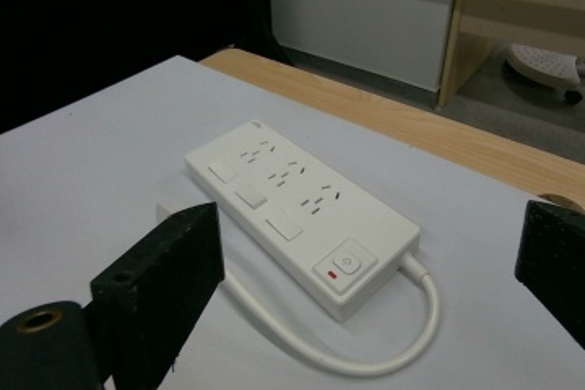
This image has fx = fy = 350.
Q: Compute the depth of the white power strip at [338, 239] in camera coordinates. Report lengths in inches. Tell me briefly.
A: The white power strip at [338, 239] has a depth from the camera of 10 inches.
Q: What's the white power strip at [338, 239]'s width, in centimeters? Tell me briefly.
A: The width across the white power strip at [338, 239] works out to 9 centimeters.
